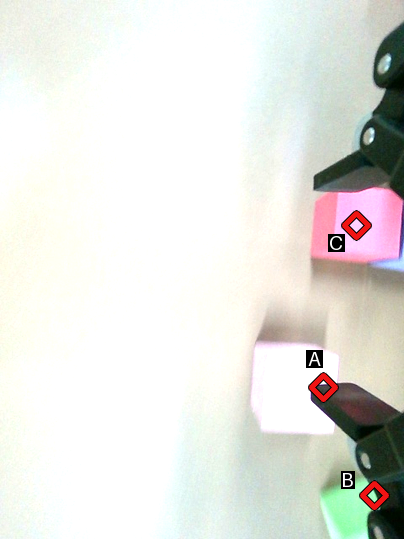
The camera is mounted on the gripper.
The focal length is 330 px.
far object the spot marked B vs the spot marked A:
the spot marked B
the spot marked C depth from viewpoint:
28 centimetres
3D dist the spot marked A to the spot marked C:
17 centimetres
